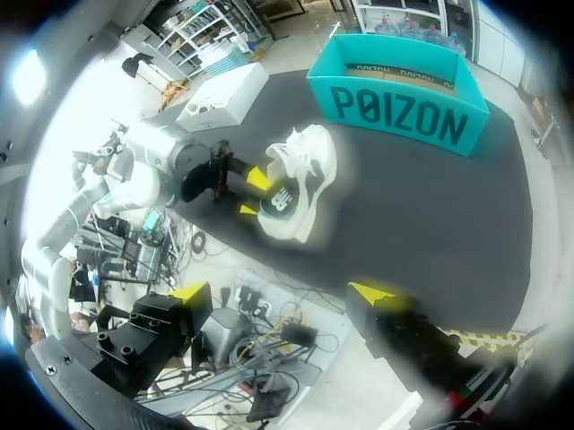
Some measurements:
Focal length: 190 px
- Please tell me the depth of pixel <207, 167> as seen from the camera. [millimeters] Leave out the unit.
= 303
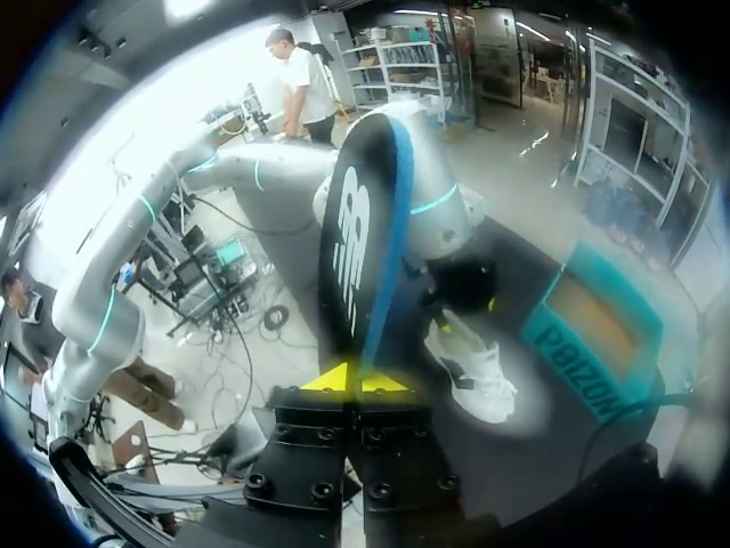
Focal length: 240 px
- Please tell me the depth of the shoe at <473, 368> as seen from the camera. [millimeters] Leave out the unit.
= 406
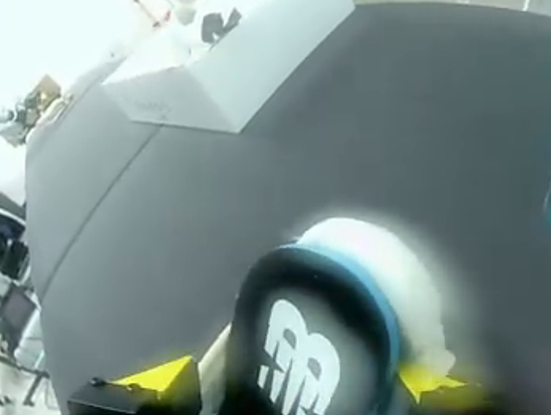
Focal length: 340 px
- Please tell me the depth of pixel <539, 317> as seen from the camera. [millimeters] Leave out the unit.
= 135
